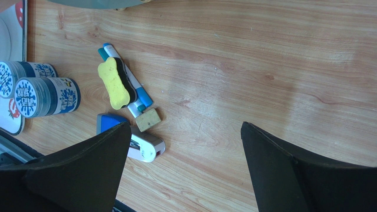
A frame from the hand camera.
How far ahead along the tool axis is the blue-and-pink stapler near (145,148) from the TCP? 3.8 cm
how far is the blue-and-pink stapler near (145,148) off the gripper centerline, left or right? 5.4 cm left
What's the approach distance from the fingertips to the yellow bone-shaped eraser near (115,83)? 11.0 cm
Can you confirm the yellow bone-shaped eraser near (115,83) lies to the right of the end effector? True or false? false
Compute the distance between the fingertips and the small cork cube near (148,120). 12.5 cm
